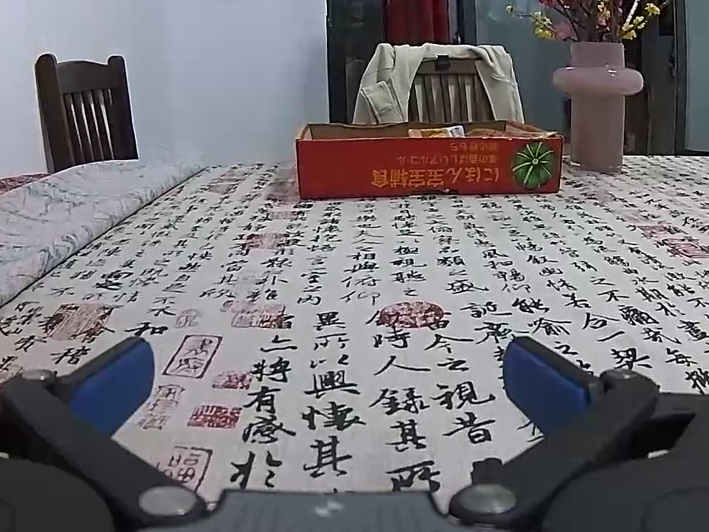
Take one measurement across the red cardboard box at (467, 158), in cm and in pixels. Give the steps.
Real span ≈ 32.0 cm
Edges: (297, 162), (562, 157)
Span in pixels = √((562 − 297)² + (162 − 157)²) = 265 px
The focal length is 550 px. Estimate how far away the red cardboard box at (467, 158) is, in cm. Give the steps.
Distance from the camera = focal length × real span / span in pixels = 550 × 32.0 / 265 = 66.4 cm
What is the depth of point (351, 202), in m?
0.622
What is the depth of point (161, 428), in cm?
21.8
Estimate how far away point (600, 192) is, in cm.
63.5
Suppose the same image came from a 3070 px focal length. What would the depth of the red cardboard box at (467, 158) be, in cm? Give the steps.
Distance from the camera = focal length × real span / span in pixels = 3070 × 32.0 / 265 = 370.7 cm
